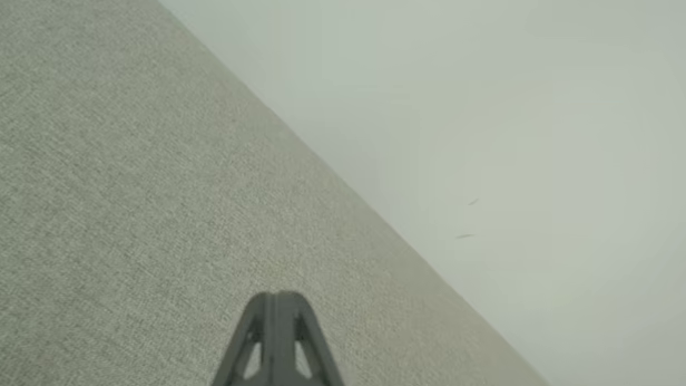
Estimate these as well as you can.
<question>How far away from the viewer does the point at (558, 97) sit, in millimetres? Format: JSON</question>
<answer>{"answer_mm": 591}</answer>
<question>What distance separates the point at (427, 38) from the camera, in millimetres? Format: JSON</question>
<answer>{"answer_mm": 559}</answer>
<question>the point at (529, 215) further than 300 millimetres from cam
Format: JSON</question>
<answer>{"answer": true}</answer>
